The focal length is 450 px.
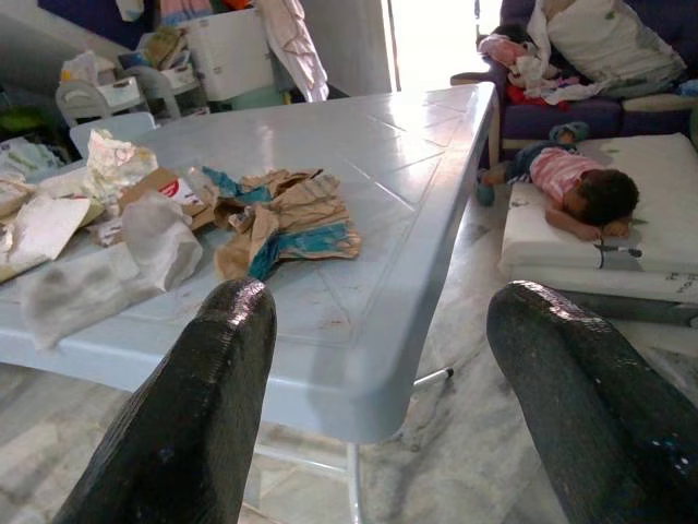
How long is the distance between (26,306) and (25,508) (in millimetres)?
1051

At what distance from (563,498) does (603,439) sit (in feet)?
0.07

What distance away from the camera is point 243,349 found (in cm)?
7.6

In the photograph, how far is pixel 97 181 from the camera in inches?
21.68

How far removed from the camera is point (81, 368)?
0.31 m

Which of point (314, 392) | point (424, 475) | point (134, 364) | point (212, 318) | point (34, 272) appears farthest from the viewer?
point (424, 475)

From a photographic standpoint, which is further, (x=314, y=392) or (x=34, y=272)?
(x=34, y=272)

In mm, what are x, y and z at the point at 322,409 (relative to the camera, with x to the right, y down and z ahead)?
(-15, 78, 230)

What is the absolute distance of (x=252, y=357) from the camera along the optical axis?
8.2 cm

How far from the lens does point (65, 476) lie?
1.12 m

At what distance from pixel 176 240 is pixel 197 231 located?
0.06 meters

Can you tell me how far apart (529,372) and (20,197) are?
703 millimetres

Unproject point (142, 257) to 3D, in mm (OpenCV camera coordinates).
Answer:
(-182, -3, 387)

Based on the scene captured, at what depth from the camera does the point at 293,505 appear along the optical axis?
3.106 feet

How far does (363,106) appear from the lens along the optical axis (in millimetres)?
837

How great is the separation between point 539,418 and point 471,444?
40.15 inches

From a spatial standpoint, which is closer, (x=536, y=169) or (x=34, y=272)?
(x=34, y=272)

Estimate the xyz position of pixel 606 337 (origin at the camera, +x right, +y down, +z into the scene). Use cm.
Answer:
(4.3, 1.3, 7.3)

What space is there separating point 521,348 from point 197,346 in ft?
0.20

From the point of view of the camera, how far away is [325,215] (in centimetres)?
35.8

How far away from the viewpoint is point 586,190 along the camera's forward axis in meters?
1.23

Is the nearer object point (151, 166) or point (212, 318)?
point (212, 318)

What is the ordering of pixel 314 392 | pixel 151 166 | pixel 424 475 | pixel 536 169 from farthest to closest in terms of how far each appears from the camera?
pixel 536 169 → pixel 424 475 → pixel 151 166 → pixel 314 392
